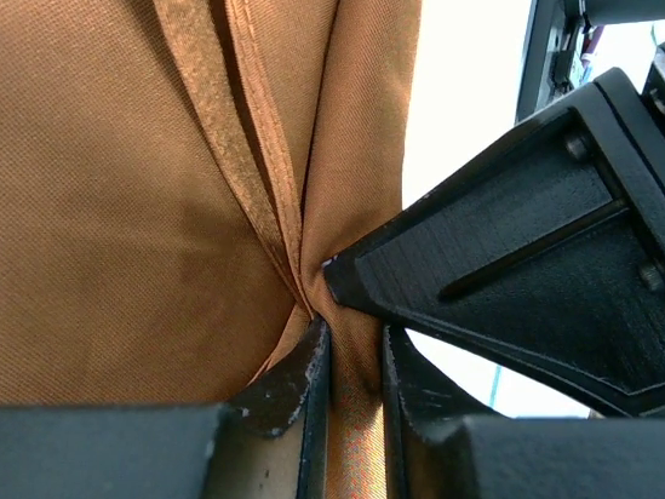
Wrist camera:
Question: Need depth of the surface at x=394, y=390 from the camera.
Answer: About 0.089 m.

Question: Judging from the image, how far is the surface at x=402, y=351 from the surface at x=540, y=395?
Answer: About 0.308 m.

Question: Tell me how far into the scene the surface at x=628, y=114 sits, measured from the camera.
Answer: About 0.091 m.

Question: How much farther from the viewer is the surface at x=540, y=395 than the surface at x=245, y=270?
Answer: About 0.234 m.

